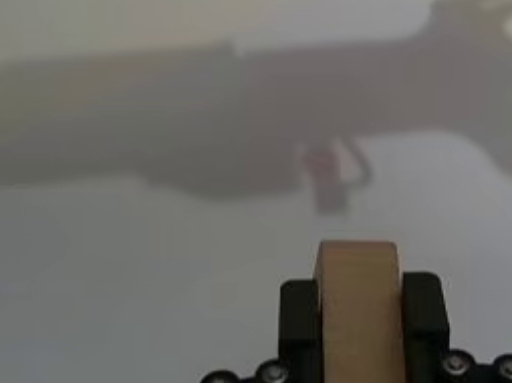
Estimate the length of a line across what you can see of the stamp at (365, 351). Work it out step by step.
Physical size ≈ 1.6 cm
Endpoints: (322, 353), (401, 350)
Apparent size = √((401 - 322)² + (353 - 350)²) = 79 px
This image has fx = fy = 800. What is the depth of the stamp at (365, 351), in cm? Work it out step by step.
Depth = focal length · physical size / apparent size = 800 · 1.6 / 79 = 16.2 cm
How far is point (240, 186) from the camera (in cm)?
26.1
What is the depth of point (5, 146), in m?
0.273
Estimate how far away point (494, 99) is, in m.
0.295
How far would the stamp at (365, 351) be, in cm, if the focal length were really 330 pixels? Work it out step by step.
Depth = focal length · physical size / apparent size = 330 · 1.6 / 79 = 6.7 cm
